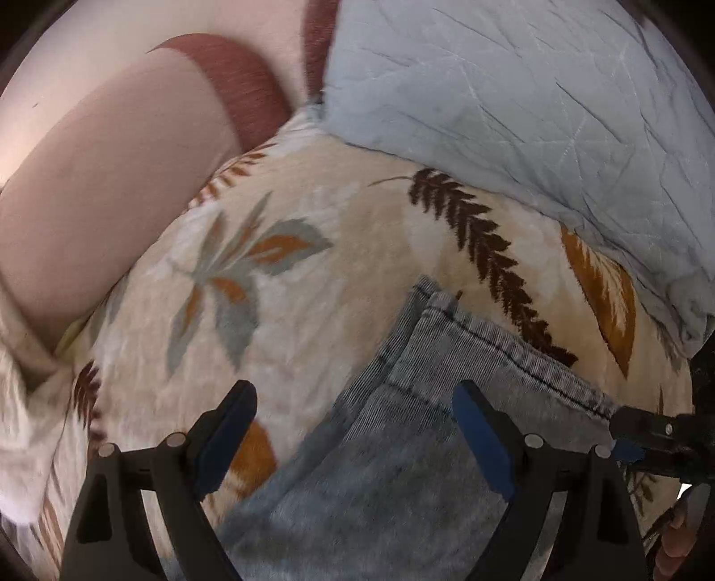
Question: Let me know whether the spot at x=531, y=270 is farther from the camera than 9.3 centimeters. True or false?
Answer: True.

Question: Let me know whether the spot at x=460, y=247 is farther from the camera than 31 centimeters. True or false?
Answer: False.

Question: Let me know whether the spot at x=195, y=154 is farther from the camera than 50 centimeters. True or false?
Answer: False.

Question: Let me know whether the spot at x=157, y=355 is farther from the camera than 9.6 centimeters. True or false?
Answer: True.

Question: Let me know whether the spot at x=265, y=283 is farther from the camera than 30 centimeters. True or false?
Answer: False.

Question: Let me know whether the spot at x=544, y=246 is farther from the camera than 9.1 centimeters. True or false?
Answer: True.

